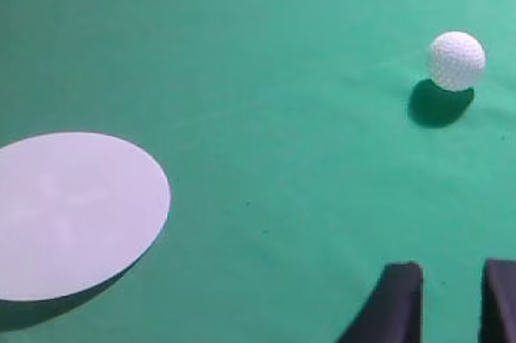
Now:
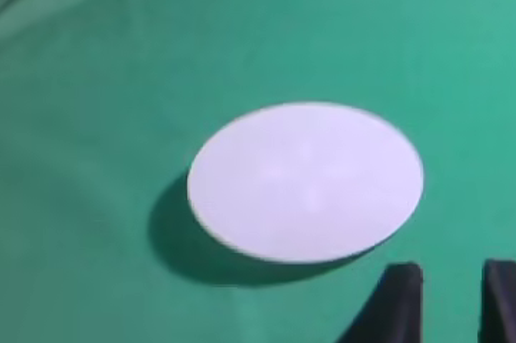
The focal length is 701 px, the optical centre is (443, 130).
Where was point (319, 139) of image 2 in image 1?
[60, 169]
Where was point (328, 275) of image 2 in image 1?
[96, 298]
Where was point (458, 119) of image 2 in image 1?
[194, 121]
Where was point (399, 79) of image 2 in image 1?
[131, 89]
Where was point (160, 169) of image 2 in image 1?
out of view
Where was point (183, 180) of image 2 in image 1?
out of view
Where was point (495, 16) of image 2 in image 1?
[216, 6]
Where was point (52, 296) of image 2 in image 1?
out of view
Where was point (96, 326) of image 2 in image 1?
out of view
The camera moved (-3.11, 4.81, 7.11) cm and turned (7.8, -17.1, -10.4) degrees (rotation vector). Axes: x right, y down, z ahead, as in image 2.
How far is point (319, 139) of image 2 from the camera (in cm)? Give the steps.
Same point in image 1: (60, 169)
Lens distortion: small
Without the rotation = (60, 169) rotated by (-7.8, 17.1, 10.4) degrees = (288, 211)
Shift in y = 211 - 139 = 72 px
Pixels from centre = 211 - 130 = 81 px
Depth = (focal length * move down - pixels from centre * move ahead) / shift = (701 * 4.81 - 81 * 7.11) / 72 = (3371.81 - 575.91) / 72 = 2795.9 / 72 = 38.8 cm
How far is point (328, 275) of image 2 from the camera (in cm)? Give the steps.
Same point in image 1: (96, 298)
Lens distortion: small
Without the rotation = (96, 298) rotated by (-7.8, 17.1, 10.4) degrees = (290, 336)
Shift in y = 336 - 275 = 61 px
Pixels from centre = 336 - 130 = 206 px
Depth = (focal length * move down - pixels from centre * move ahead) / shift = (701 * 4.81 - 206 * 7.11) / 61 = (3371.81 - 1464.66) / 61 = 1907.15 / 61 = 31.3 cm
